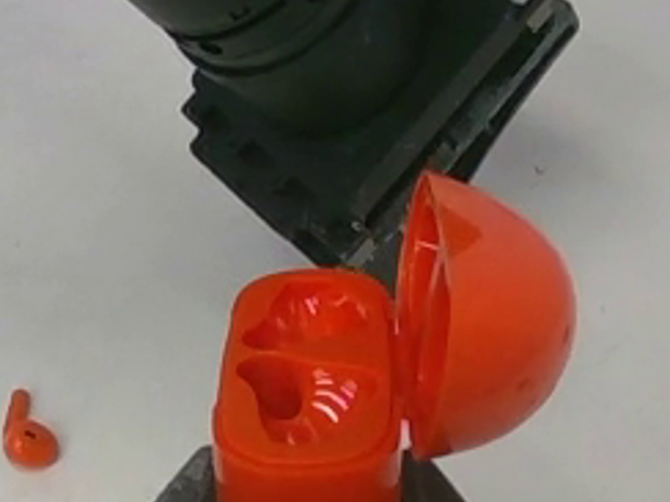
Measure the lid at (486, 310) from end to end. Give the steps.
Real size ≈ 2.8 cm
Edge pixels: (486, 196), (486, 440)
Size in pixels = 440 - 196 = 244 px
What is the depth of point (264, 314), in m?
0.132
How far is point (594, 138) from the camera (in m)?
0.434
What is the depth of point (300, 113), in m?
0.275
